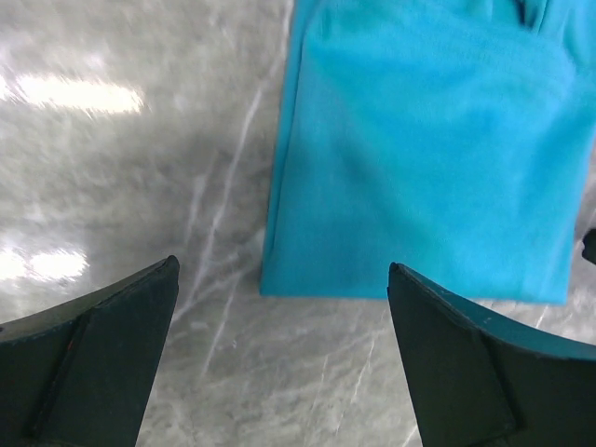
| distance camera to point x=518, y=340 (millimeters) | 72 |
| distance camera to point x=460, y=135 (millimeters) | 203 |
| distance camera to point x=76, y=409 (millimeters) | 82 |
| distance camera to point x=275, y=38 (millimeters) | 173 |
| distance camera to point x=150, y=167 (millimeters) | 165 |
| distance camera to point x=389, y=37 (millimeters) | 188 |
